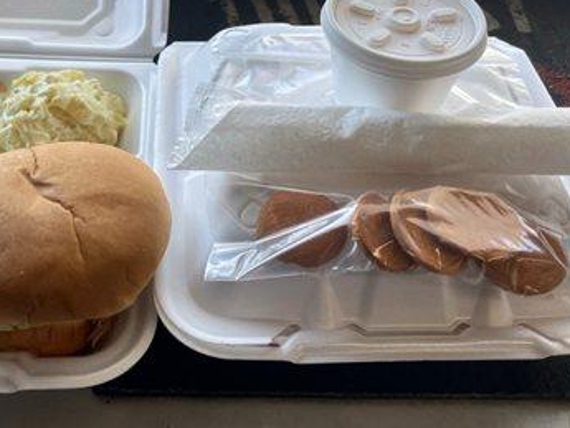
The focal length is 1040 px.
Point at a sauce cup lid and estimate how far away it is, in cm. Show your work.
Location: (405, 23)
Endpoints: (323, 10), (486, 38)
Size in pixels = sqrt((486 - 323)^2 + (38 - 10)^2) = 165 px
Physical size ≈ 8.3 cm
Depth = focal length * physical size / size in pixels = 1040 * 8.3 / 165 = 52.3 cm
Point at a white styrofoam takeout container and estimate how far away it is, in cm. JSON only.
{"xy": [377, 293], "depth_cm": 50.6}
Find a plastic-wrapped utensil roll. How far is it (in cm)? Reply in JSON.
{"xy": [337, 134], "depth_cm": 52.6}
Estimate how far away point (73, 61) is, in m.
0.644
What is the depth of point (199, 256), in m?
0.535
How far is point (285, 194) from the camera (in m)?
0.533
